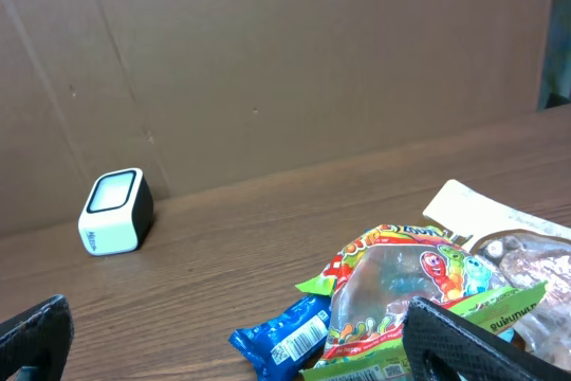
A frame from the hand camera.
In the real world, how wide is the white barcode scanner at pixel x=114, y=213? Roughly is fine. 0.11 m
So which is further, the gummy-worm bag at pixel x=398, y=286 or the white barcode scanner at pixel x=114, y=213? the white barcode scanner
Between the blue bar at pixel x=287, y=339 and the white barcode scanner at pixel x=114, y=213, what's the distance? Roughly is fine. 0.33 m
